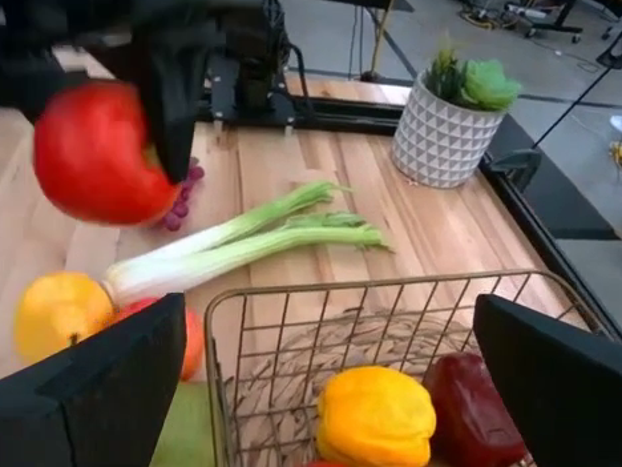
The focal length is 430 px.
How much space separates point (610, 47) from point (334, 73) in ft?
9.332

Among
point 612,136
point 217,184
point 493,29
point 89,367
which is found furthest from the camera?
point 493,29

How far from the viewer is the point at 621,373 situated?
0.067 metres

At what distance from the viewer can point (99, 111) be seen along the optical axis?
0.659ft

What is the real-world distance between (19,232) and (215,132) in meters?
0.290

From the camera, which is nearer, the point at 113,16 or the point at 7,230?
the point at 113,16

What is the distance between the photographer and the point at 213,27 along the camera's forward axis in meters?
0.216

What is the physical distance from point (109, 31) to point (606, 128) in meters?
3.505

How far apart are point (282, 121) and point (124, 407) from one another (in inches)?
23.68

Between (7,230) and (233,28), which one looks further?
(233,28)

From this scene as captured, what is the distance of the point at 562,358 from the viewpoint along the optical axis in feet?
0.257

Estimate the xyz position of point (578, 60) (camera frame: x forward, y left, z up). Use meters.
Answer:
(3.854, -2.366, 1.529)

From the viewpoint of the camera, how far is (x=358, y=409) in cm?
29.6

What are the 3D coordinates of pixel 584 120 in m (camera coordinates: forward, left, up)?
(2.966, -1.856, 0.769)

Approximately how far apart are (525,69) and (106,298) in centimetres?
385.1

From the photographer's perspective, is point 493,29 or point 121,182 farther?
point 493,29

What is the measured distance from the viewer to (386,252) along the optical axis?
0.520 meters

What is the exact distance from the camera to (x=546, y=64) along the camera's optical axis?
360.2cm

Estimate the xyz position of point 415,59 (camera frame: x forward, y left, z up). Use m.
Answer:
(3.118, -0.749, 1.256)

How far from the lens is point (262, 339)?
40.1cm

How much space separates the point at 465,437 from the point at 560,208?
2157mm

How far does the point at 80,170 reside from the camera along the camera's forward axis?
203mm

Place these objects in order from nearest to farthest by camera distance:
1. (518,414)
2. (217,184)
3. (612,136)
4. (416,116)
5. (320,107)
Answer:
(518,414)
(217,184)
(416,116)
(320,107)
(612,136)
